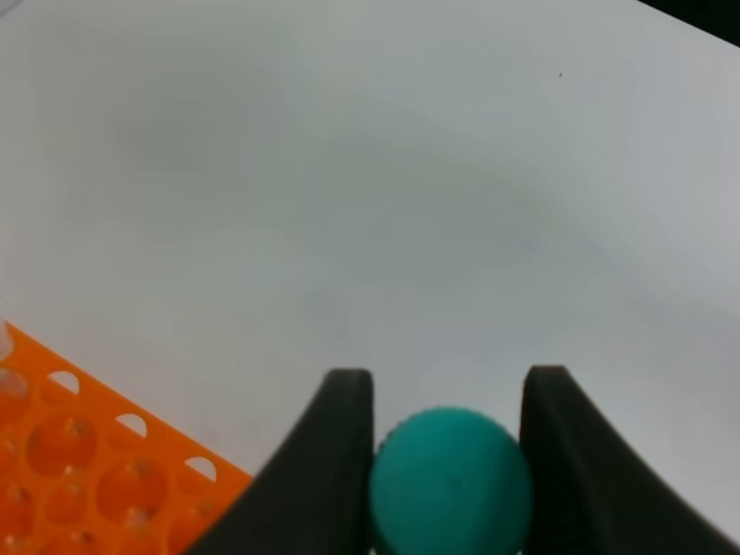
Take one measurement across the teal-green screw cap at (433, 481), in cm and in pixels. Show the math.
Real span ≈ 2.0 cm
Opposite edges: (370, 481), (530, 481)
Apparent span = 530 - 370 = 160 px
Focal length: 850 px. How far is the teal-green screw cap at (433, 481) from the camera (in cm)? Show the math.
Distance from the camera = focal length × real span / apparent span = 850 × 2.0 / 160 = 10.6 cm
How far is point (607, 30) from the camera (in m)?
0.608
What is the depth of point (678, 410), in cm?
43.6
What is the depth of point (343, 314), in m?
0.443
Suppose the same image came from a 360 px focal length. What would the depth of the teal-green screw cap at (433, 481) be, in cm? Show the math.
Distance from the camera = focal length × real span / apparent span = 360 × 2.0 / 160 = 4.5 cm
